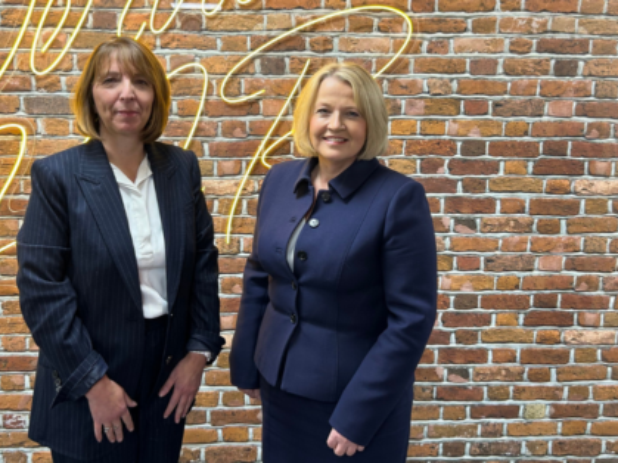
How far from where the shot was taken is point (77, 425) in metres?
1.42

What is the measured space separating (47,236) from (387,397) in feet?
3.08

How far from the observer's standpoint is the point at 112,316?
1.39m

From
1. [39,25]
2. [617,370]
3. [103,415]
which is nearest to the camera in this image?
[103,415]

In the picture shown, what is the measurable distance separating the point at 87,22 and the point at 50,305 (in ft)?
4.66

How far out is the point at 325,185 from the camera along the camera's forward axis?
1.51m

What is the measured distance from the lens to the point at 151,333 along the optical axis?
1.46 m

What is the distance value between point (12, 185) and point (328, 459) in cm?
175

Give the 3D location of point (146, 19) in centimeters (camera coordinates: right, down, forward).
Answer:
(-68, -89, 224)

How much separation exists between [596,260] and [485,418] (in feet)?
2.92

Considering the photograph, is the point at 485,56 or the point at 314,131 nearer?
the point at 314,131

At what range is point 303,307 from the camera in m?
1.45

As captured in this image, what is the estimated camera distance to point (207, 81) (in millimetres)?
2312

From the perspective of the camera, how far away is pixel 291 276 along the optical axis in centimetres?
146

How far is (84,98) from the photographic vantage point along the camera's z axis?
4.64 ft

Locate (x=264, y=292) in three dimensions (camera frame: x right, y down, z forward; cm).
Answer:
(-14, 19, 166)

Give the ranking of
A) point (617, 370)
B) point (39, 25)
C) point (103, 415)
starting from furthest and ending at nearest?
point (617, 370) → point (39, 25) → point (103, 415)

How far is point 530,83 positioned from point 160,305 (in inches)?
74.4

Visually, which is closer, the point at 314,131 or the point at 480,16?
the point at 314,131

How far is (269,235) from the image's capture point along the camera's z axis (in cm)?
151

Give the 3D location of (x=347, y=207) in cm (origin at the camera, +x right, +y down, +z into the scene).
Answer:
(10, -6, 142)

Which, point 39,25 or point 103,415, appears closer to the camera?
point 103,415

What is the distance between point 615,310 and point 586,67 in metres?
1.11
